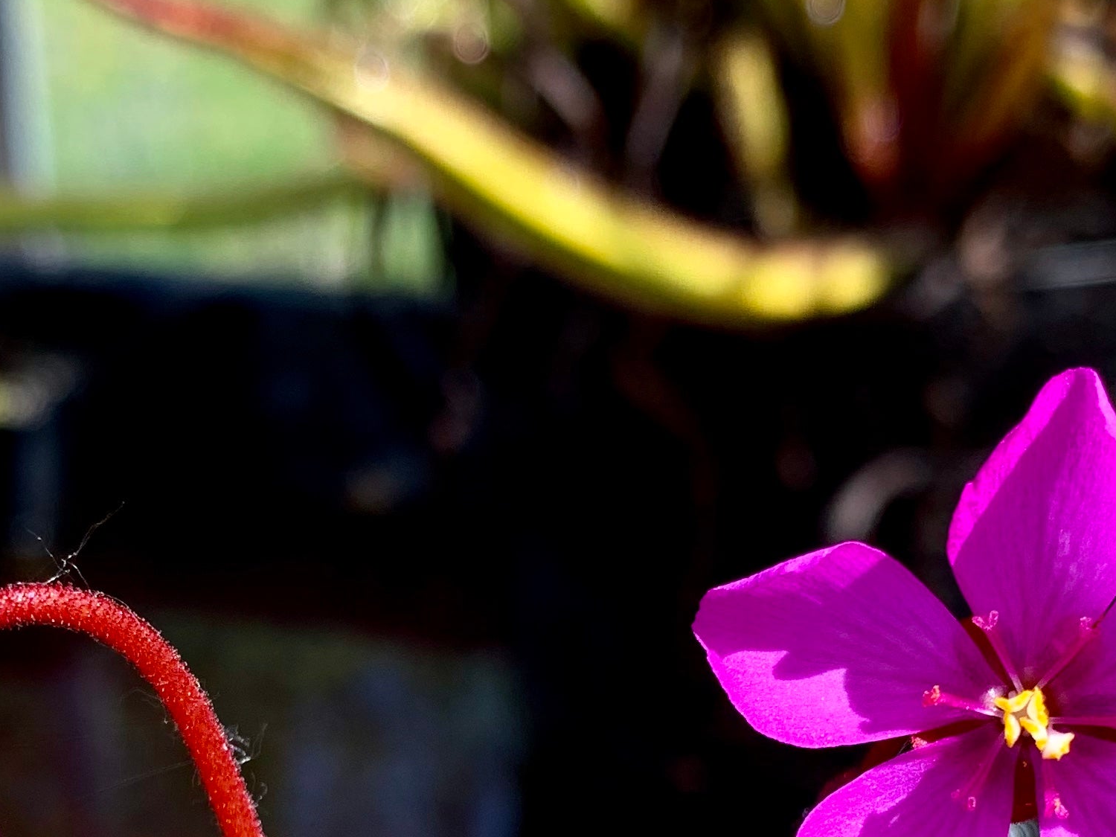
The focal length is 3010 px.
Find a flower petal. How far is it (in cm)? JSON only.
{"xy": [1050, 525], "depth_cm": 11.3}
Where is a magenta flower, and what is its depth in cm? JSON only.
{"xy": [1032, 714], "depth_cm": 11.3}
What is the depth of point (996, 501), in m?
0.11
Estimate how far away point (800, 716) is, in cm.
11.4
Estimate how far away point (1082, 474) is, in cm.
11.1
